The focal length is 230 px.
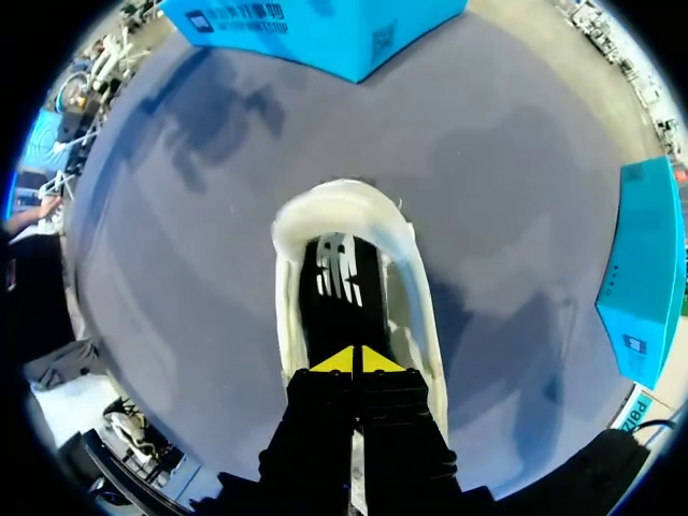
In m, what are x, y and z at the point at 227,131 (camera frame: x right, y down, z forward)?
(-0.136, -0.137, 0.175)

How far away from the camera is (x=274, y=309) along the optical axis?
186mm

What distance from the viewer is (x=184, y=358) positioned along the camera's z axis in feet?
0.632

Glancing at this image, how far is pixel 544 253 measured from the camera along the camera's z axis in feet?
0.590

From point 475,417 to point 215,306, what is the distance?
1.013ft

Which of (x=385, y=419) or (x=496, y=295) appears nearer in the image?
(x=385, y=419)

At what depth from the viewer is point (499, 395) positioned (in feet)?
0.627

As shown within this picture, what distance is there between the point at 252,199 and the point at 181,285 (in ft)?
0.408

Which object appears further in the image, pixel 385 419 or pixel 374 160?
pixel 374 160

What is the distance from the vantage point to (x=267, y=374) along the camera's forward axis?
191 mm

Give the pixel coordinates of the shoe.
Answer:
(287, 312)

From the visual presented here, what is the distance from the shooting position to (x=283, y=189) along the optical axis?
7.06 inches

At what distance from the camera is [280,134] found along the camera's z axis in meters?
0.176

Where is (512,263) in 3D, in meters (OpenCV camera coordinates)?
(0.147, -0.001, 0.181)

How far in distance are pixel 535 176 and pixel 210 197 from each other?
33.7 centimetres

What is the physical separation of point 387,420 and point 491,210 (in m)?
0.191

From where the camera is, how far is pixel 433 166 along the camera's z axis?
0.579ft

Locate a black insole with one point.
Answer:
[339, 275]
